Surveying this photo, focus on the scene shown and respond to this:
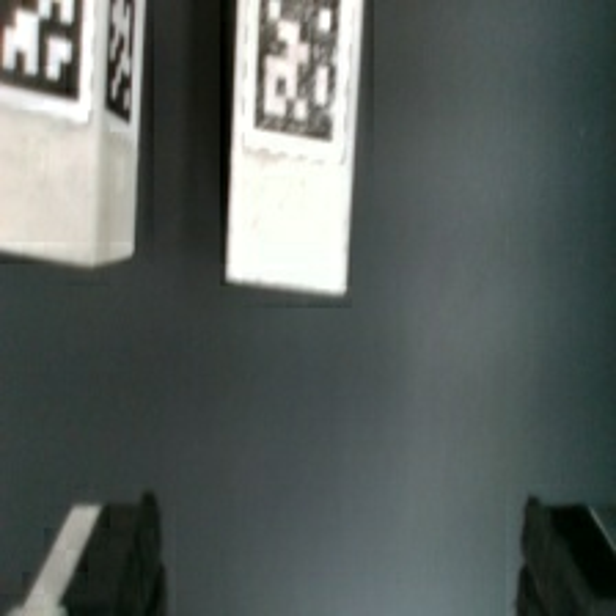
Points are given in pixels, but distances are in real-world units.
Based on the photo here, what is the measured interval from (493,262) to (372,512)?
0.061m

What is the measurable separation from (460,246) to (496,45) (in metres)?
0.037

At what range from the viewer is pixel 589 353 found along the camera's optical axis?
14.9 cm

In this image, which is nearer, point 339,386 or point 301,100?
point 301,100

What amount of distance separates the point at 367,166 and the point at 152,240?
0.222 ft

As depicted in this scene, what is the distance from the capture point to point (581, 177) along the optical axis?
0.478 ft

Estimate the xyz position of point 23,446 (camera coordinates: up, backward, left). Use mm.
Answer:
(-24, -132, 87)

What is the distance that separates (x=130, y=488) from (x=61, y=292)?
0.039 m

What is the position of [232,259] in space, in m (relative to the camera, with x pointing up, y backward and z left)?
(0.006, -0.105, 0.019)

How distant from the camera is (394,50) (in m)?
0.136

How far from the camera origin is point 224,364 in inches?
5.38

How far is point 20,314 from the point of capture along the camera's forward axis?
0.426 ft

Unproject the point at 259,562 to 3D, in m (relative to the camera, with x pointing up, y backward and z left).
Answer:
(-0.047, -0.141, 0.017)

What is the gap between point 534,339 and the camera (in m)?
0.147

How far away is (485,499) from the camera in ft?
0.486

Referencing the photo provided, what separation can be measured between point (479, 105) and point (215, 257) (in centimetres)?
8.9

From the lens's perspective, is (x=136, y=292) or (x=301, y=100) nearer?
(x=301, y=100)

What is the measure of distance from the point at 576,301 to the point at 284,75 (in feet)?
0.360

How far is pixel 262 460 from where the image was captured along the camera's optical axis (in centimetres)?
13.9

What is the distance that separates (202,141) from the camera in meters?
0.132
